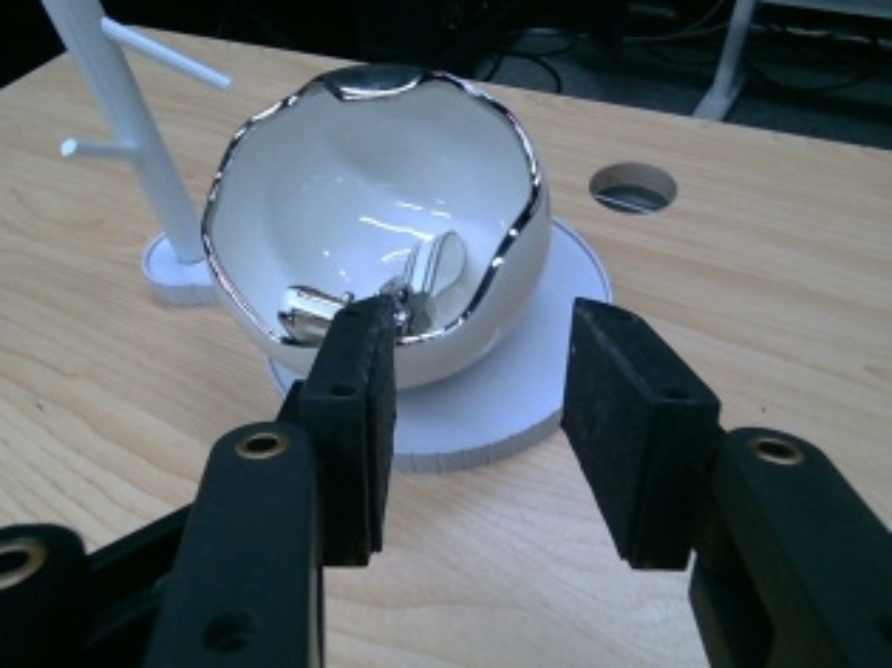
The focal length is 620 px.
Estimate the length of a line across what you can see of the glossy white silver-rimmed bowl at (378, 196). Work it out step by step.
True span: about 13.4 cm
Opposite edges: (207, 204), (548, 243)
Span in pixels = sqrt((548 - 207)^2 + (243 - 204)^2) = 343 px
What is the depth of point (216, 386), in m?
0.296
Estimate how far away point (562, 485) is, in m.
0.243
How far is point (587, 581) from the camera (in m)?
0.219
